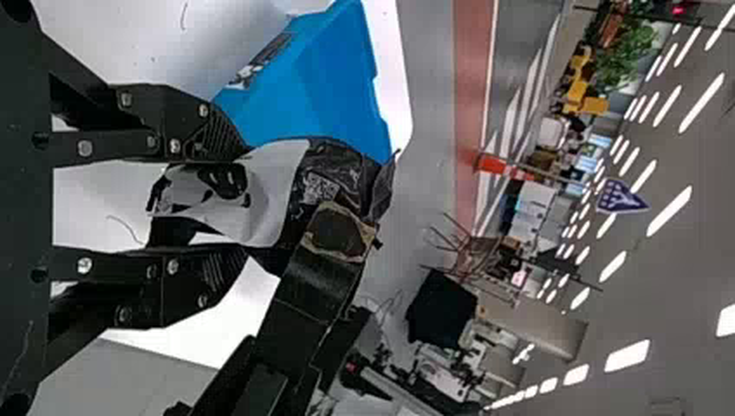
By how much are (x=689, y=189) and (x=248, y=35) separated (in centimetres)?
641.2

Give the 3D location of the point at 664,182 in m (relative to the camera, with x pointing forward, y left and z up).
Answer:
(6.038, -4.824, 0.387)

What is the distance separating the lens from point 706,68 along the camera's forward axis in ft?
20.796

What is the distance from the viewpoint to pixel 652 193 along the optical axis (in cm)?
635.7

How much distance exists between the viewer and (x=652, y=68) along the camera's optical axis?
8.543m

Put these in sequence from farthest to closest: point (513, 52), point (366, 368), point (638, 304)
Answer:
point (638, 304)
point (513, 52)
point (366, 368)

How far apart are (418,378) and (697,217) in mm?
4226

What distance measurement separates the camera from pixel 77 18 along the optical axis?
261 millimetres

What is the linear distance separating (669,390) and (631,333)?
57.87 inches

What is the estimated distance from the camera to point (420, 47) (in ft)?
8.155

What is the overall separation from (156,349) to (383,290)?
3.407 m

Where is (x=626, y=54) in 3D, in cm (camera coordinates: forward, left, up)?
(863.0, -600.9, 354.1)

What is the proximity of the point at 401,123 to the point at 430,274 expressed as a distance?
4.275m

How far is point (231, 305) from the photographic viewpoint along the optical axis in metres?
0.515

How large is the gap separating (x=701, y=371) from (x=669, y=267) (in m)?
1.802

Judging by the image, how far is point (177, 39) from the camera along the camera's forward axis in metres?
0.324

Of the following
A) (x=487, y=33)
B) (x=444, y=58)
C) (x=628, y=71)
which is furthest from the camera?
(x=628, y=71)

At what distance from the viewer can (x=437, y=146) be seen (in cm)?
351.9

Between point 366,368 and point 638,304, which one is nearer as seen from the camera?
point 366,368

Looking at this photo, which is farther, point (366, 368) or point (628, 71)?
point (628, 71)

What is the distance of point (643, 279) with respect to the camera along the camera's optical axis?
17.100 feet

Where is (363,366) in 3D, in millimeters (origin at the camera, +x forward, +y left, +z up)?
(2500, 33, -1071)
